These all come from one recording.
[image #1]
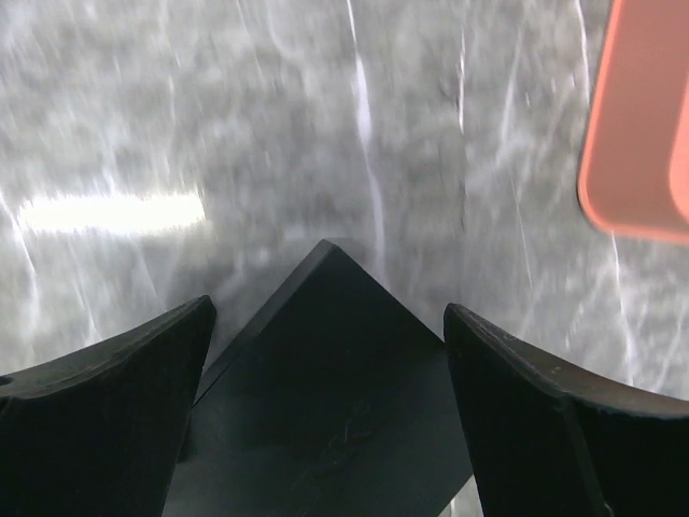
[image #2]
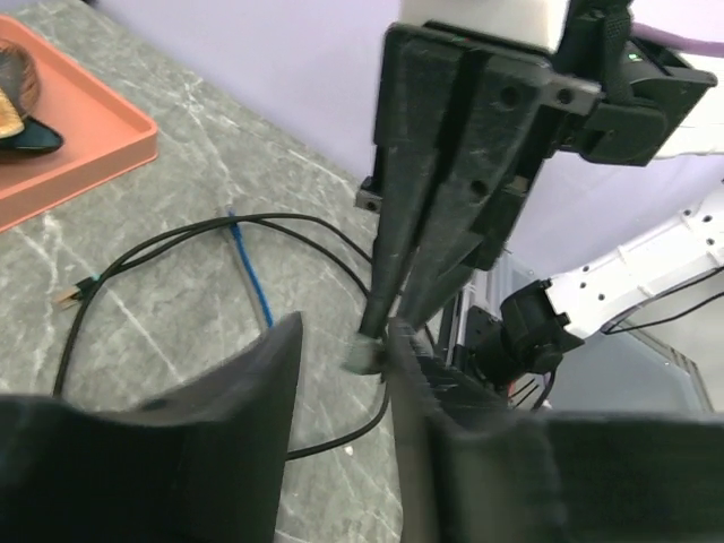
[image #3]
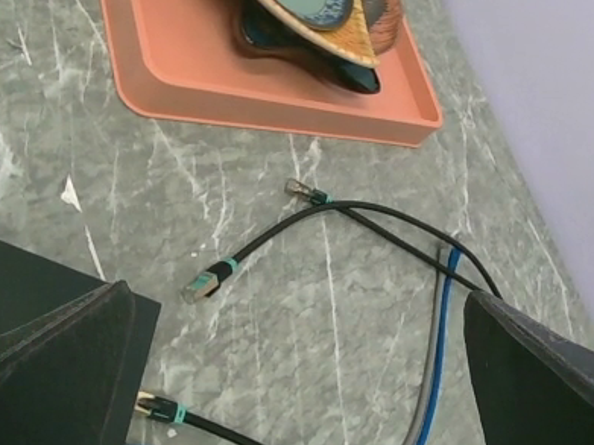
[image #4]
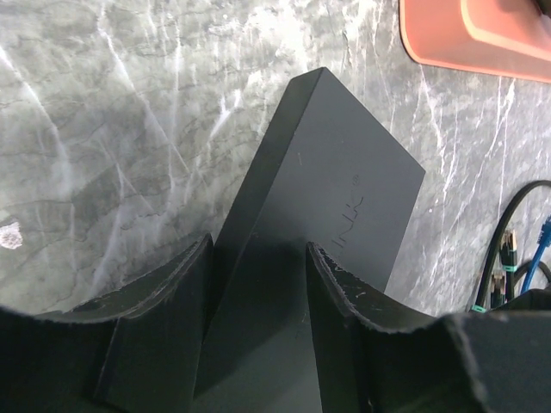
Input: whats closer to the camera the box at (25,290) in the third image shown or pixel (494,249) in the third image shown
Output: box at (25,290) in the third image shown
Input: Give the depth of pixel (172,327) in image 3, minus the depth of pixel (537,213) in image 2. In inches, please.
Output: -14.1
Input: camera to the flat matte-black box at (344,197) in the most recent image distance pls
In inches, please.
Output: 6.6
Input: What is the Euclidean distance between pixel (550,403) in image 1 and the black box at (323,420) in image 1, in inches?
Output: 3.4
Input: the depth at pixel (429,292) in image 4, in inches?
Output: 10.5
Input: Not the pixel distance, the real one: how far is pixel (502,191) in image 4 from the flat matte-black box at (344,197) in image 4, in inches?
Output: 10.0
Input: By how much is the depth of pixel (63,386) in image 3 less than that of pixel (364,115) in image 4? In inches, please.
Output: 2.3
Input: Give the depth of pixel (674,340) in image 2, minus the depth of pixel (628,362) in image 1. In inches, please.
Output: 29.0
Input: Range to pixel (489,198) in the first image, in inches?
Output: 6.8
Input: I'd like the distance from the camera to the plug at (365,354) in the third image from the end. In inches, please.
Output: 6.5
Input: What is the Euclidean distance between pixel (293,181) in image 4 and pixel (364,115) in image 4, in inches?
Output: 2.2
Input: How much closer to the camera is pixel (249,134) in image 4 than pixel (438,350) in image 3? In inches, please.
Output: 14.6
